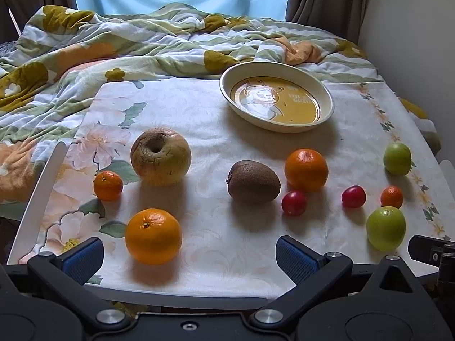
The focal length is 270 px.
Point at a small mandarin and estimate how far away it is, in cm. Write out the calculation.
Location: (108, 185)
Opposite edges: (108, 170), (108, 202)
Size in the image = 202 - 170 = 32 px
Actual size ~ 3.8 cm
Distance from the camera = focal length * actual size / size in the image = 270 * 3.8 / 32 = 32.1 cm
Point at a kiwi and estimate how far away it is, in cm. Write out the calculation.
Location: (254, 181)
Opposite edges: (227, 182), (280, 182)
Size in the image = 280 - 227 = 53 px
Actual size ~ 6.1 cm
Distance from the camera = focal length * actual size / size in the image = 270 * 6.1 / 53 = 31.1 cm
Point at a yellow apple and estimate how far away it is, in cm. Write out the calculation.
Location: (160, 156)
Opposite edges: (130, 156), (191, 156)
Size in the image = 191 - 130 = 61 px
Actual size ~ 6.9 cm
Distance from the camera = focal length * actual size / size in the image = 270 * 6.9 / 61 = 30.5 cm
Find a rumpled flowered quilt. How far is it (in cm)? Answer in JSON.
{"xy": [53, 89], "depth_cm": 83.7}
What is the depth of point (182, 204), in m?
0.313
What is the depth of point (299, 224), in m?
0.290
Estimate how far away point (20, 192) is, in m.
0.607
